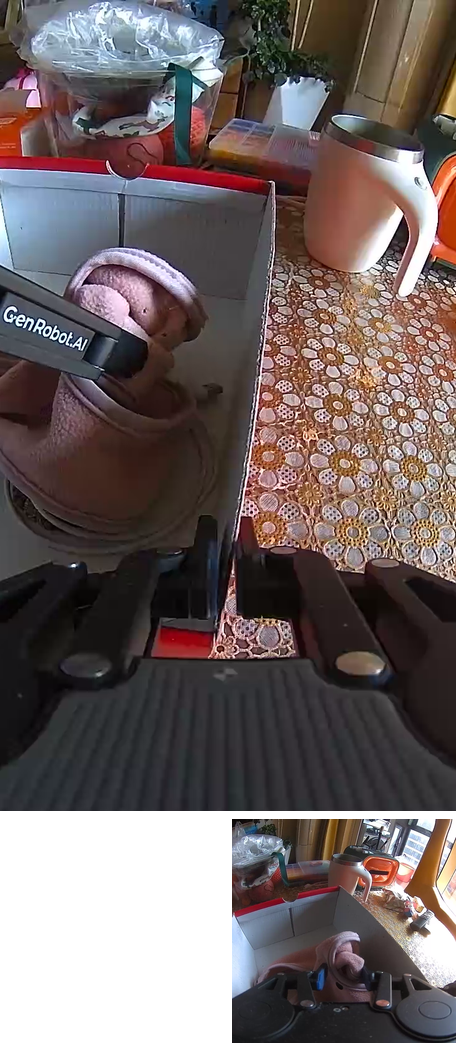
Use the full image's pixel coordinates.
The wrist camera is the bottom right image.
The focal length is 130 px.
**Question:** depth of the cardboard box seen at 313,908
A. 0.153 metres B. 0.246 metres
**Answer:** B.

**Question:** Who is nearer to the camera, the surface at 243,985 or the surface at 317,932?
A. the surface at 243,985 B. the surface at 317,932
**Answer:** A.

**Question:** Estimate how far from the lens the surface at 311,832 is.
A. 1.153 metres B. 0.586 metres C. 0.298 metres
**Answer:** A.

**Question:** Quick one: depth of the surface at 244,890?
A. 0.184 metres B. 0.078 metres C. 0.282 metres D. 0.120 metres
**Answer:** C.

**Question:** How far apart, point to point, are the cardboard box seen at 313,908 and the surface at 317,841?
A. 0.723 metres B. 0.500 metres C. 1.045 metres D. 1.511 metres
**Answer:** D.

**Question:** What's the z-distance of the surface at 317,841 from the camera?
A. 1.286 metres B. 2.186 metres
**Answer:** A.

